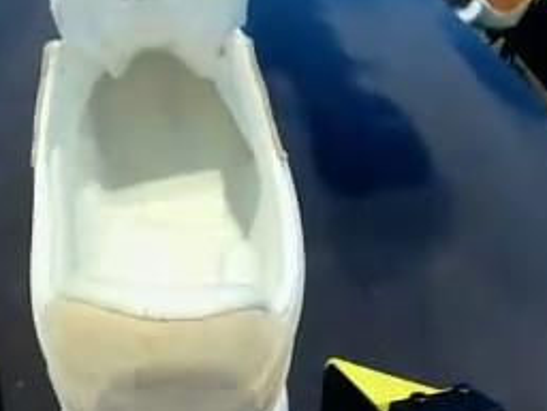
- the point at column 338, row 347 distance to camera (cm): 20.7
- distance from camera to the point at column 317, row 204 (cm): 26.3
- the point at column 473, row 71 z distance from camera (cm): 40.7
